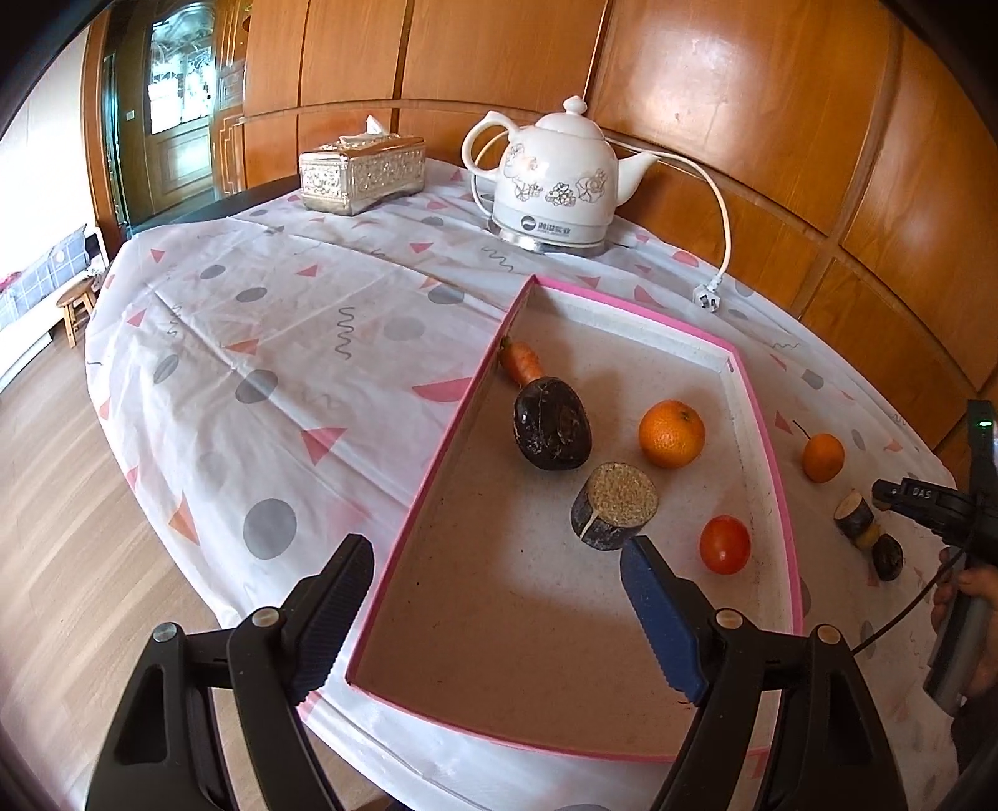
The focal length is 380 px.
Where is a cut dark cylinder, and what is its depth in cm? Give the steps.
Position in the image: (618, 500)
Opposite edges: (583, 542), (641, 472)
Size in the image = √((641 - 583)² + (542 - 472)²) = 91 px
Real size ≈ 4.2 cm
Depth = focal length × real size / size in the image = 380 × 4.2 / 91 = 17.5 cm
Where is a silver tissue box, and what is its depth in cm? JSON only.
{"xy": [375, 165], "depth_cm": 41.2}
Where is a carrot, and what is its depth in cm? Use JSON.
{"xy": [518, 359], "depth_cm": 22.6}
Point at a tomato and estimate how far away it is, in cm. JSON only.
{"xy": [725, 544], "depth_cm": 15.6}
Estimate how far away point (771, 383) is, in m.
0.309
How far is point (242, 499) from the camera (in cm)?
16.2
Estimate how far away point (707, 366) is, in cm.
29.0
